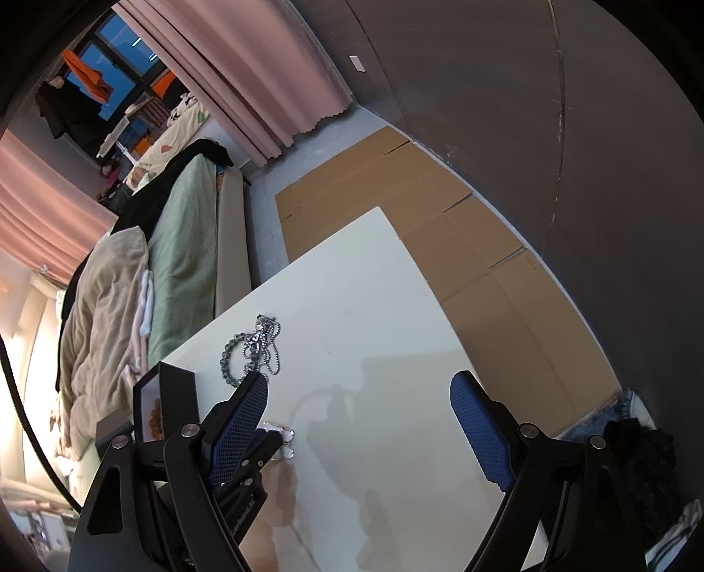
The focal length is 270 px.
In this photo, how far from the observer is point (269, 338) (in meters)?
0.281

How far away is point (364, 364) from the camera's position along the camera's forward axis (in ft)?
0.719

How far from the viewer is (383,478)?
173mm

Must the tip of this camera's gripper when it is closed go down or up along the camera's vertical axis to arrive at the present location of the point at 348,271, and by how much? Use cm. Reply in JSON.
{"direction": "up", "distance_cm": 6.7}

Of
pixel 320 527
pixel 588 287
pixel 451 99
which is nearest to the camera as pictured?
pixel 320 527

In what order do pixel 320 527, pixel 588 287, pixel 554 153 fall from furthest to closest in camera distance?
pixel 588 287
pixel 554 153
pixel 320 527

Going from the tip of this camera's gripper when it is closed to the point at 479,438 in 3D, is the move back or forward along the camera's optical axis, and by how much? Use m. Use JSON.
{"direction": "back", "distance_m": 0.050}

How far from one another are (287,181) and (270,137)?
34.3 cm

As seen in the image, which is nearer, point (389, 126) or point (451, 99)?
point (451, 99)

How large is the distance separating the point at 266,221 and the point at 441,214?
0.815m

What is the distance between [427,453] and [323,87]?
1.612 m

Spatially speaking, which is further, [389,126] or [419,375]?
[389,126]

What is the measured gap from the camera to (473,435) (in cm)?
8.4

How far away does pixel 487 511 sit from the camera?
5.05 inches

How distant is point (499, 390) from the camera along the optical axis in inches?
20.67

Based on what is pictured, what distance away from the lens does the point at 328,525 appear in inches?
6.73

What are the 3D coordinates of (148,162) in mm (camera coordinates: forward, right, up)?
(1138, -1280, 867)

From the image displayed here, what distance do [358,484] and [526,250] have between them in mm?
689

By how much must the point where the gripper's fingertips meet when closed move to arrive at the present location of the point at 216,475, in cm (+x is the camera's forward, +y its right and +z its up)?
(-6.8, -4.3, -1.5)

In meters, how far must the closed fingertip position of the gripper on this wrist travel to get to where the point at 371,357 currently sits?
0.091

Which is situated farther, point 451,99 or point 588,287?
point 451,99

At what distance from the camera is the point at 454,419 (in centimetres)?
16.8

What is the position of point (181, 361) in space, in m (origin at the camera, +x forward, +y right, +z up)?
(0.346, -0.268, -0.089)

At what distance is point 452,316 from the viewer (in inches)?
25.42

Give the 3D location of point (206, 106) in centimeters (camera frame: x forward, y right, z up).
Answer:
(96.3, -77.2, 101.5)

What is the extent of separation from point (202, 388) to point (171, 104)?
1.840 m

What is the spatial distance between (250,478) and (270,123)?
1.580 metres
